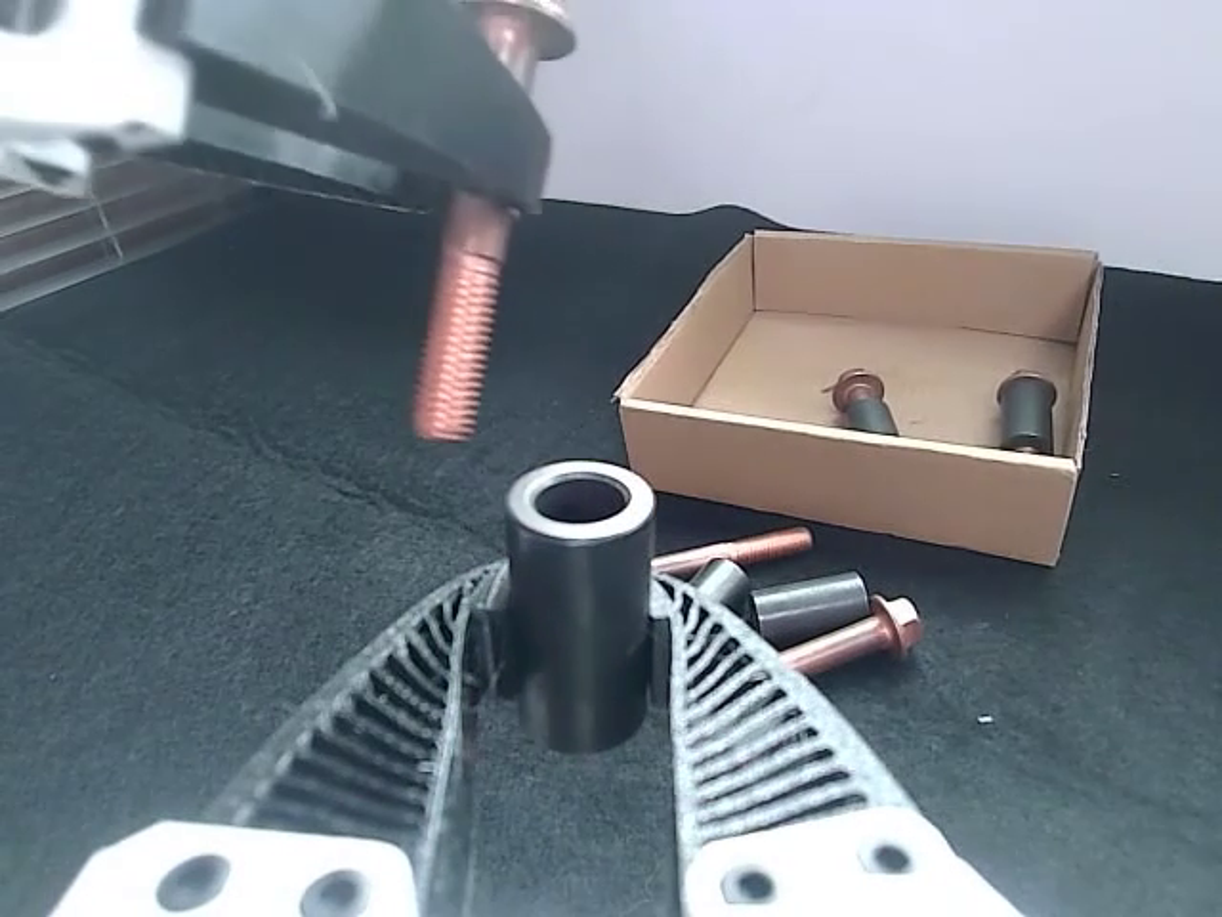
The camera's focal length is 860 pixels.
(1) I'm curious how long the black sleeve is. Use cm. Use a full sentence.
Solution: The maximum extent of the black sleeve is roughly 4.2 cm.
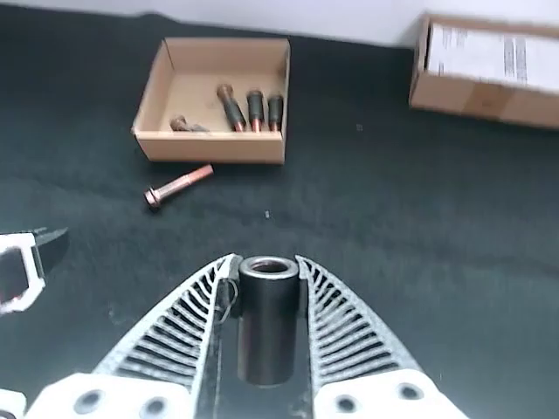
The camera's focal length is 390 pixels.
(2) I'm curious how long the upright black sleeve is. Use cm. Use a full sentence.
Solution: The maximum extent of the upright black sleeve is roughly 4.1 cm.
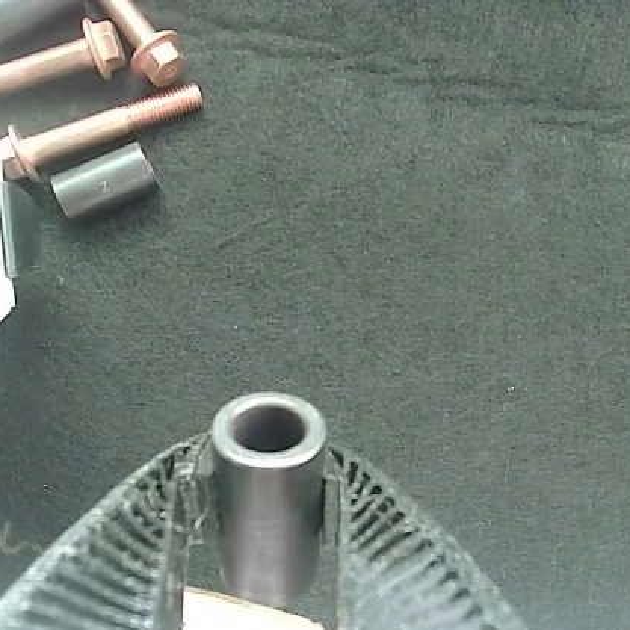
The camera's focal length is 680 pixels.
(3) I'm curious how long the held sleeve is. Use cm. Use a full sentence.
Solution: The maximum extent of the held sleeve is roughly 4.2 cm.
